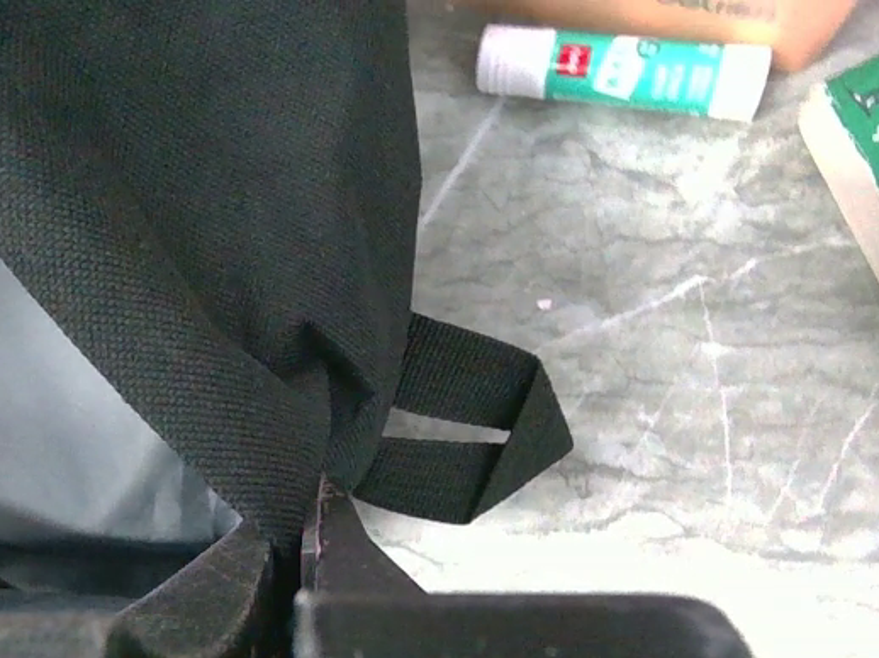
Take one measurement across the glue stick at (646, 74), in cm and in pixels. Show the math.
Real size ≈ 8.0 cm
Opposite edges: (477, 61), (763, 84)
Apparent size = sqrt((763 - 477)^2 + (84 - 61)^2) = 287 px
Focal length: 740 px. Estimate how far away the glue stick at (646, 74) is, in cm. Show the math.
Distance = focal length * real size / apparent size = 740 * 8.0 / 287 = 20.6 cm
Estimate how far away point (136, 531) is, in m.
0.233
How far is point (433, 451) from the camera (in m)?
0.207
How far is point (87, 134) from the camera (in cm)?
10.9
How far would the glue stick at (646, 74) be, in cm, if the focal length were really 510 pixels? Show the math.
Distance = focal length * real size / apparent size = 510 * 8.0 / 287 = 14.2 cm
